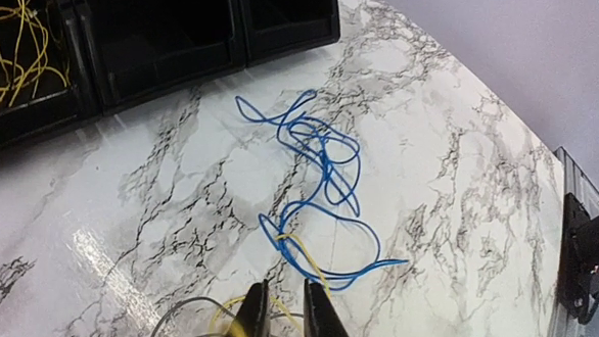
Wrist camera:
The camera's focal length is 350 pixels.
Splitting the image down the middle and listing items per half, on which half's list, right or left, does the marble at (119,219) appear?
Left.
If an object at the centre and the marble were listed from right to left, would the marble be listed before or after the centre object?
After.
